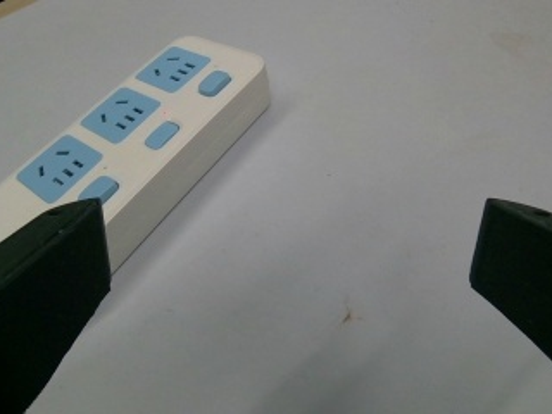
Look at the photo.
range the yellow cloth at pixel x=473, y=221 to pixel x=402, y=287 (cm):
not visible
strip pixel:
x=116, y=142
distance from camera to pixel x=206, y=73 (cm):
20.7
